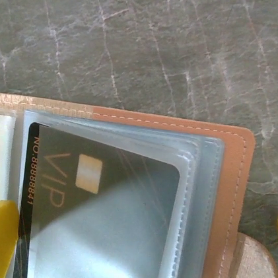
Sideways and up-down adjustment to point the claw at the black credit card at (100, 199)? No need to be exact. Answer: left by 17 mm / up by 10 mm
